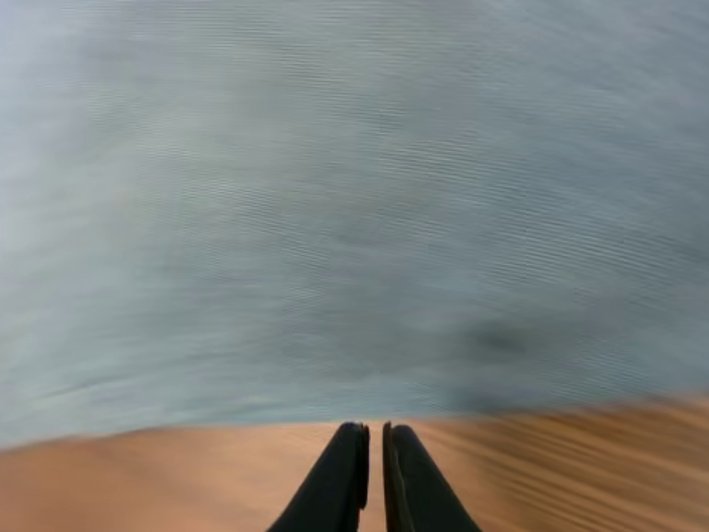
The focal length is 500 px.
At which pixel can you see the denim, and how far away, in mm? 380,191, 108 millimetres
